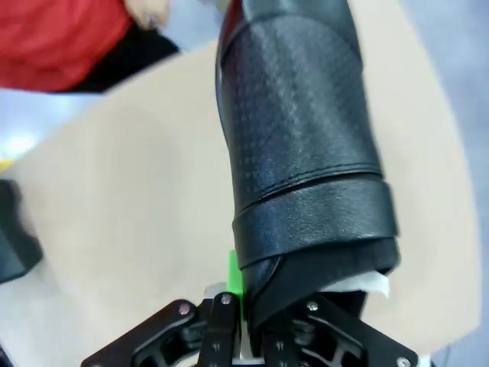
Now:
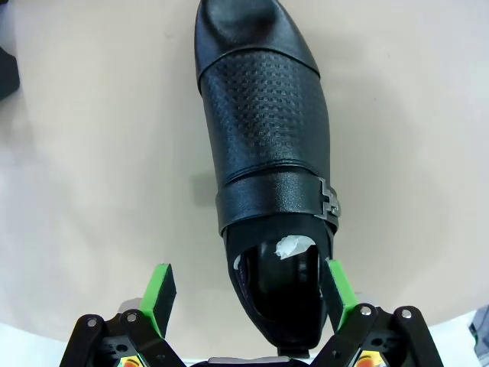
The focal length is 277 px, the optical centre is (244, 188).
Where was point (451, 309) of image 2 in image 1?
out of view
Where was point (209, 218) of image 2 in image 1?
hidden
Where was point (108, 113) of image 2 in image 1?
[93, 277]
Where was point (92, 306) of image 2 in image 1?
out of view
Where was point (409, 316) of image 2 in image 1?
on the gripper
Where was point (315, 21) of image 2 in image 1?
[176, 227]
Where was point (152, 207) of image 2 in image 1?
[124, 323]
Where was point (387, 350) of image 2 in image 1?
on the gripper
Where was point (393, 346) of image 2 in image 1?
on the gripper
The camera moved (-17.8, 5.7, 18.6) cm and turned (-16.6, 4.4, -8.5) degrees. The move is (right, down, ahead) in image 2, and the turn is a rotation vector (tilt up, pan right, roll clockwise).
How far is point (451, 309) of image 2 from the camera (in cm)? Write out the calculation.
In image 1: out of view, so can't triangulate
Depth by eye ≈ 27.3 cm
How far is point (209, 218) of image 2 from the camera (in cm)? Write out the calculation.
In image 1: hidden, so can't triangulate
Depth by eye ≈ 25.0 cm
